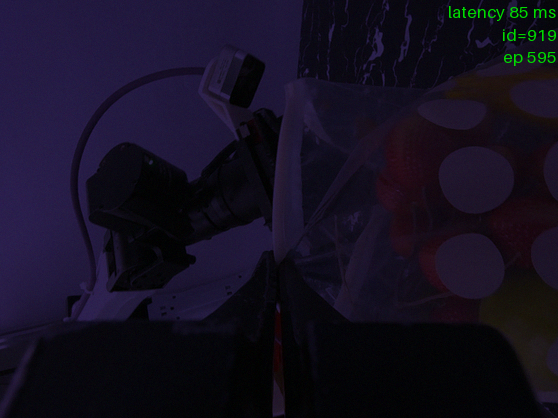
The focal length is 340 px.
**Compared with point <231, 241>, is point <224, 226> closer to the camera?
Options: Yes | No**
Yes

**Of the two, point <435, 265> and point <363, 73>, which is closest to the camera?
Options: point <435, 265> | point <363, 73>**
point <435, 265>

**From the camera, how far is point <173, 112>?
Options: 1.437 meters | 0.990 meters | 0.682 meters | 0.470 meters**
0.682 meters

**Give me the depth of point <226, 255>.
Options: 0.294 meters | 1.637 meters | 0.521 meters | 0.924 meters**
0.924 meters

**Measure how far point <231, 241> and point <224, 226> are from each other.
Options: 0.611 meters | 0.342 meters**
0.611 meters

